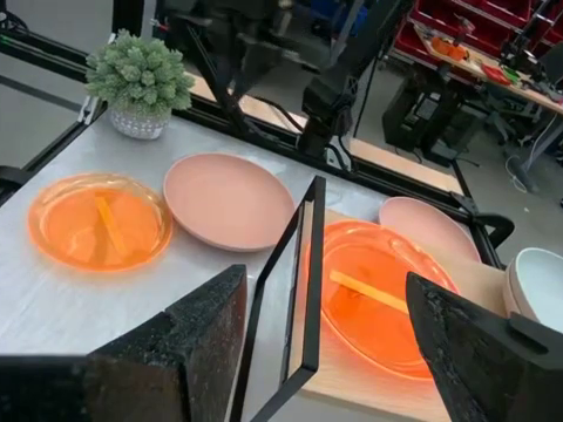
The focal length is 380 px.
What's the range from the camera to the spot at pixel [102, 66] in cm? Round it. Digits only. 51
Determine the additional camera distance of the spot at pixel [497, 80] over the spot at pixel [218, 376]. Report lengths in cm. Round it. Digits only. 252
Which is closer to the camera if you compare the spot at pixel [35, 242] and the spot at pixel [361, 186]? spot at pixel [35, 242]
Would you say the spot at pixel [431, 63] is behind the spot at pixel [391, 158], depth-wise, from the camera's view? Yes.
